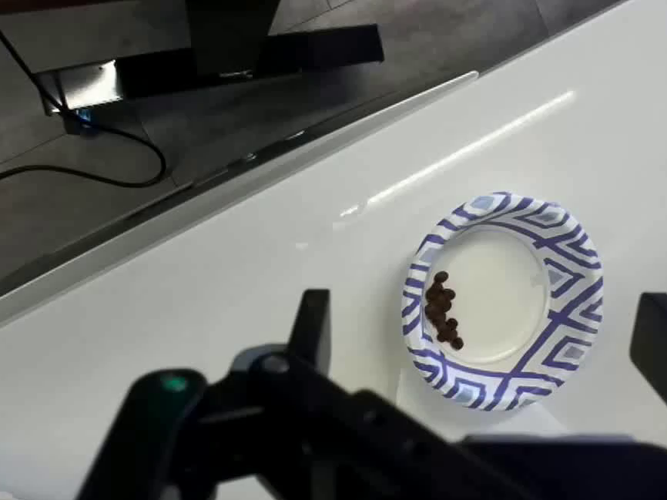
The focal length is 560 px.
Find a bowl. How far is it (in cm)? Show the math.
Pixel: (511, 248)
Edge pixels: (502, 192), (502, 410)
Apparent size = 410 - 192 = 218 px
True size ≈ 15.0 cm
Distance = focal length × true size / apparent size = 560 × 15.0 / 218 = 38.5 cm
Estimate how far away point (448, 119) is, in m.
0.40
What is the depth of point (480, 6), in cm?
126.9
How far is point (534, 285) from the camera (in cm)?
42.1
